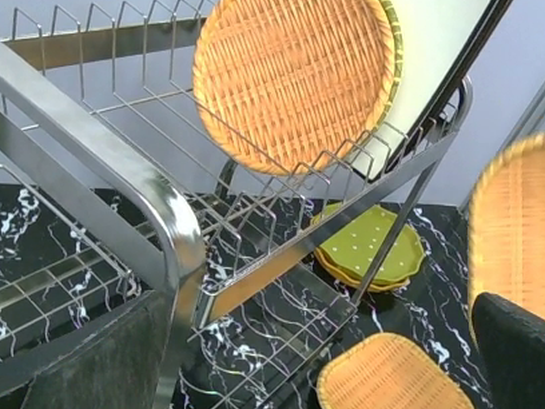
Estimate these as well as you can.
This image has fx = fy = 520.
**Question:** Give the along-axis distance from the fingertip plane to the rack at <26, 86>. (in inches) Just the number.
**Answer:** 5.4

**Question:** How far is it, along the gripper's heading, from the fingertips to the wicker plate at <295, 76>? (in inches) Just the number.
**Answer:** 12.3

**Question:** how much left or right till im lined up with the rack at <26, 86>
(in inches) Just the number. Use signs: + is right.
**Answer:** -5.8

